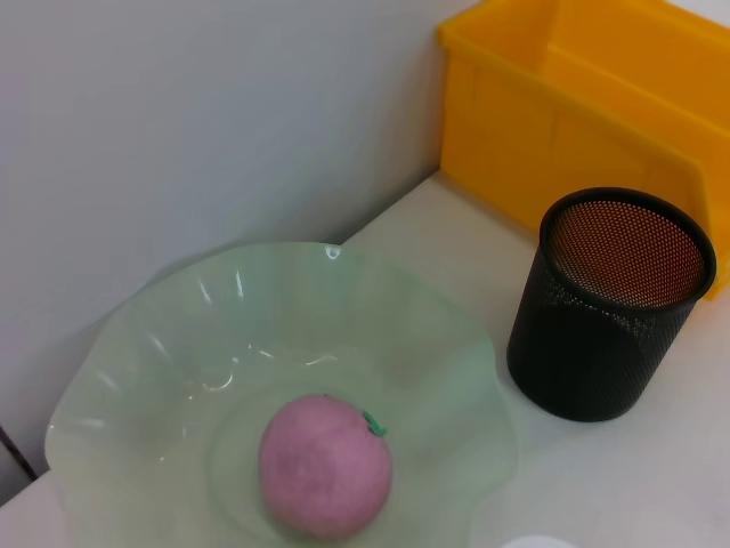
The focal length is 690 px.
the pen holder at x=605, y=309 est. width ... 8 cm
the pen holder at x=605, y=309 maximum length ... 13 cm
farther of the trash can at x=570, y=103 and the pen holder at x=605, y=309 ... the trash can
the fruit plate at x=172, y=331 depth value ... 38 cm
